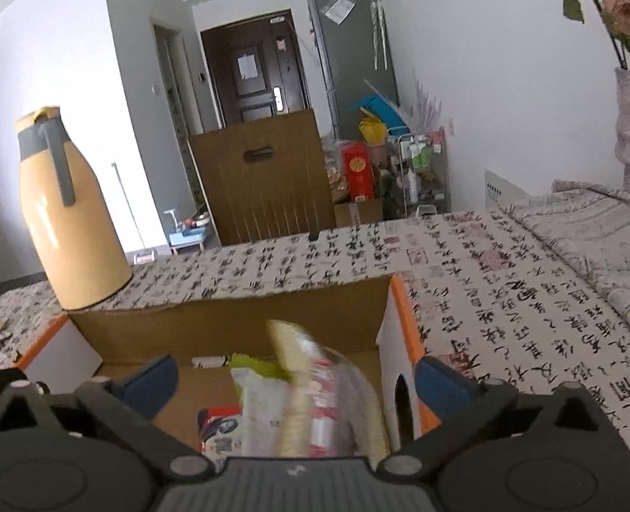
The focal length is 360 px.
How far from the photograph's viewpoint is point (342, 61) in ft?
8.521

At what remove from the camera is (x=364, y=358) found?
292mm

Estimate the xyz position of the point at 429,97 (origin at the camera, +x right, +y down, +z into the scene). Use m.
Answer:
(0.665, -0.918, 1.891)

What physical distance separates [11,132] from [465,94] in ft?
11.384

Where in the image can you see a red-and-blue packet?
(221,429)

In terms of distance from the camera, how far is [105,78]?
216.6 centimetres

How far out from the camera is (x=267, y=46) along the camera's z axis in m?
4.063

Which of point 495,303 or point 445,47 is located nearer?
point 495,303

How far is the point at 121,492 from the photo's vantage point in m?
0.042

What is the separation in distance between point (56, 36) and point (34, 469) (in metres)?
3.302

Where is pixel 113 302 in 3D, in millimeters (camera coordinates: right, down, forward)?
(-294, 66, 473)

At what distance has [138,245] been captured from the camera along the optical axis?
2.754 meters

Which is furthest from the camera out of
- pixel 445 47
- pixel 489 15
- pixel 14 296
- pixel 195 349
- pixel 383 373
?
pixel 445 47

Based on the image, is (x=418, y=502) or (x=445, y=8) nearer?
(x=418, y=502)

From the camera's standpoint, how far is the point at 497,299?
0.330 m

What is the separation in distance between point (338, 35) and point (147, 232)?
2.188 m

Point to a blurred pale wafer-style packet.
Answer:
(297, 360)

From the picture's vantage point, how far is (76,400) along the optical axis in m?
0.069

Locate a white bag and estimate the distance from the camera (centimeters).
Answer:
(260, 409), 18.5 centimeters

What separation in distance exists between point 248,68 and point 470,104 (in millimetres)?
3673
